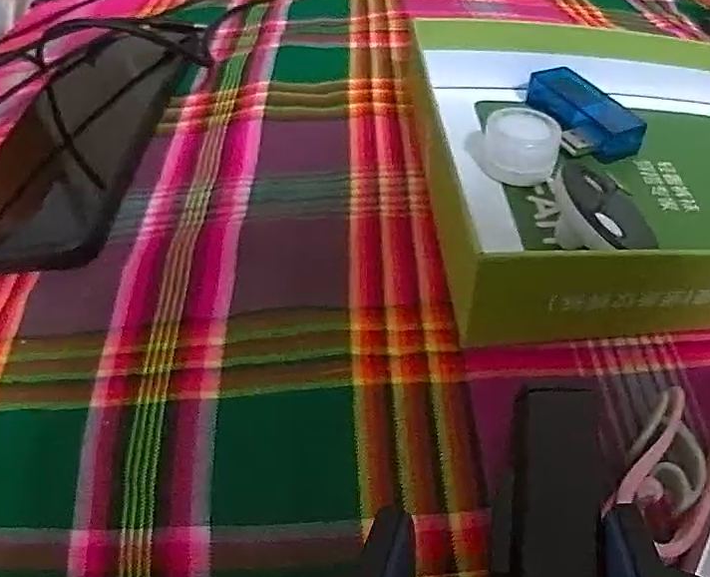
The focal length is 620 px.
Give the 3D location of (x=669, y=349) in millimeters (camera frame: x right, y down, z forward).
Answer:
(92, 17, 163)

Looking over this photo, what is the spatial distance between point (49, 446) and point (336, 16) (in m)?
0.269

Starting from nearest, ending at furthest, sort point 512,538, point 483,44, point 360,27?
point 512,538
point 483,44
point 360,27

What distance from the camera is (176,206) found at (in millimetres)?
215

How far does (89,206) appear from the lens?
0.207 metres

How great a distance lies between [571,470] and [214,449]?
0.286 feet

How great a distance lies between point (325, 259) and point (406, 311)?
32 mm

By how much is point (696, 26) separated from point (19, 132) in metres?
0.411

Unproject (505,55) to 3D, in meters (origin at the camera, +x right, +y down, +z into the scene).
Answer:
(0.060, -0.102, 0.248)

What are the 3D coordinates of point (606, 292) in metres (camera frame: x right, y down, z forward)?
(0.065, 0.000, 0.150)

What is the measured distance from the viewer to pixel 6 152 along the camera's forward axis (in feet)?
0.780

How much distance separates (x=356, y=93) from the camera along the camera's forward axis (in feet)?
0.856

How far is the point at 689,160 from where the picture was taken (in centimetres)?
22.7

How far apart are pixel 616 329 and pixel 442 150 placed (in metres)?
0.073

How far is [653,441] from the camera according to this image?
12.9 cm

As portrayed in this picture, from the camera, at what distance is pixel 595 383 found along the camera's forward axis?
0.157 m

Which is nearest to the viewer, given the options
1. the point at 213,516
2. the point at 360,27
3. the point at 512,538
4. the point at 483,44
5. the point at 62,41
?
the point at 512,538

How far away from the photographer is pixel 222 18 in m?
0.331

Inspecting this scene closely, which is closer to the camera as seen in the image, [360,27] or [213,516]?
[213,516]

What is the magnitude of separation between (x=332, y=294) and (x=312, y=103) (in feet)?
0.367

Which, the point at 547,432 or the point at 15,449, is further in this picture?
the point at 15,449

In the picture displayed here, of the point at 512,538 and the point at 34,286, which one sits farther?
the point at 34,286

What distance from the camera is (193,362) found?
0.551ft
